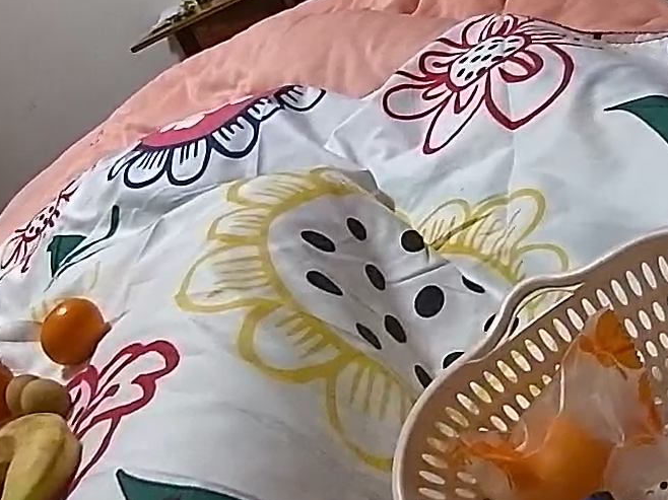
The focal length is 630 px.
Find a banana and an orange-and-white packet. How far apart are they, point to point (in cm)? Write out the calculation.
Banana: at (26, 459), depth ≈ 22.7 cm
Orange-and-white packet: at (591, 432), depth ≈ 22.0 cm
Gap across the image ≈ 22.6 cm
Depth gap = 22.7 - 22.0 = 0.7 cm
Straight-line distance = √(gap across the image² + depth gap²) = √(22.6² + 0.7²) = 22.6 cm
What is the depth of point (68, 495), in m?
0.23
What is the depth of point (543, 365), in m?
0.25
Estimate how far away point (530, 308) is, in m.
0.25
